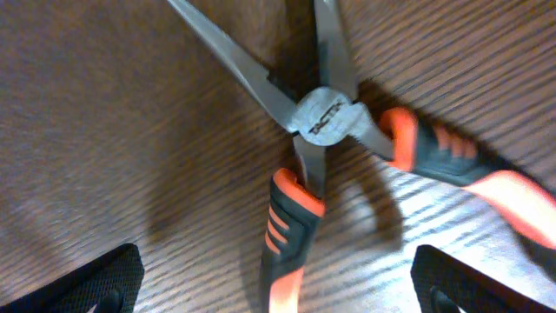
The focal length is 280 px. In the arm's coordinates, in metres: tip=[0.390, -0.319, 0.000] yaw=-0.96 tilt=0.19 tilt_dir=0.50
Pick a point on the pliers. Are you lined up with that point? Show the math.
Pliers: at (415, 144)
Where the gripper would land: (274, 259)
Offset right in the image: about 0.037 m
Offset up in the image: about 0.041 m
Image right, in the arm's axes = (cos(yaw), sin(yaw)) = (cos(-0.96), sin(-0.96)) = (0.574, -0.819)
Image up, in the arm's axes = (-sin(yaw), cos(yaw)) = (0.819, 0.574)
Move = offset right * image right + offset up * image up = 0.037 * (0.574, -0.819) + 0.041 * (0.819, 0.574) = (0.055, -0.007) m
New position = tip + move = (0.390, -0.319) + (0.055, -0.007) = (0.445, -0.326) m
Length of the move = sqrt(0.055^2 + (-0.007)^2) = 0.055 m
Lined up (within 0.02 m)? 0.055 >= 0.02, so no
